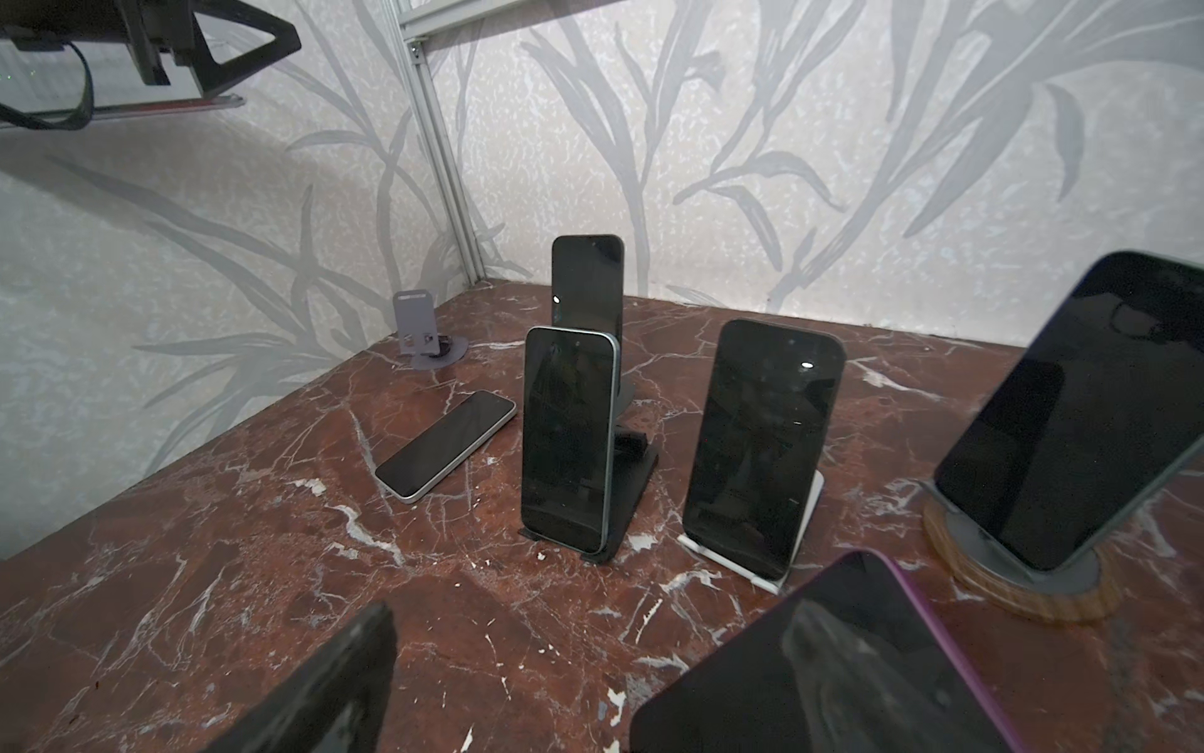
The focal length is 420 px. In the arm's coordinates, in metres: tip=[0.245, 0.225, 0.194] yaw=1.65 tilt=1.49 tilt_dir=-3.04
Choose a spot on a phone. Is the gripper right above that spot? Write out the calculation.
Phone: at (814, 672)
Spot straight below the gripper: below the image
Gap right in the image ≈ 0.046 m
Gap up in the image ≈ -0.011 m, ignoring height (the point only appears above the landing spot because of the viewpoint)
Image right, in the arm's axes = (cos(yaw), sin(yaw)) = (cos(1.65), sin(1.65)) = (-0.079, 0.997)
Image up, in the arm's axes = (-sin(yaw), cos(yaw)) = (-0.997, -0.079)
Move = gap right × image right + gap up × image up = 0.046 × (-0.079, 0.997) + (-0.011) × (-0.997, -0.079) = (0.007, 0.047) m
Goal = tip + move = (0.245, 0.225) + (0.007, 0.047) = (0.252, 0.272) m
Distance to move = √(0.007² + 0.047²) = 0.048 m
Lined up (within 0.02 m)? 0.048 ≥ 0.02, so no
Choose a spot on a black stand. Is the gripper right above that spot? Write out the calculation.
Black stand: at (629, 502)
Spot straight below the gripper: below the image
Gap right in the image ≈ 0.008 m
Gap up in the image ≈ 0.191 m
Image right, in the arm's axes = (cos(yaw), sin(yaw)) = (cos(1.65), sin(1.65)) = (-0.079, 0.997)
Image up, in the arm's axes = (-sin(yaw), cos(yaw)) = (-0.997, -0.079)
Move = gap right × image right + gap up × image up = 0.008 × (-0.079, 0.997) + 0.191 × (-0.997, -0.079) = (-0.191, -0.007) m
Goal = tip + move = (0.245, 0.225) + (-0.191, -0.007) = (0.054, 0.218) m
Distance to move = √((-0.191)² + (-0.007)²) = 0.191 m
Lined up (within 0.02 m)? 0.191 ≥ 0.02, so no
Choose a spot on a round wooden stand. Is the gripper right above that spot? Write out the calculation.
Round wooden stand: at (1016, 593)
Spot straight below the gripper: below the image
Gap right in the image ≈ 0.227 m
Gap up in the image ≈ 0.094 m
Image right, in the arm's axes = (cos(yaw), sin(yaw)) = (cos(1.65), sin(1.65)) = (-0.079, 0.997)
Image up, in the arm's axes = (-sin(yaw), cos(yaw)) = (-0.997, -0.079)
Move = gap right × image right + gap up × image up = 0.227 × (-0.079, 0.997) + 0.094 × (-0.997, -0.079) = (-0.112, 0.219) m
Goal = tip + move = (0.245, 0.225) + (-0.112, 0.219) = (0.133, 0.444) m
Distance to move = √((-0.112)² + 0.219²) = 0.246 m
Lined up (within 0.02 m)? 0.246 ≥ 0.02, so no
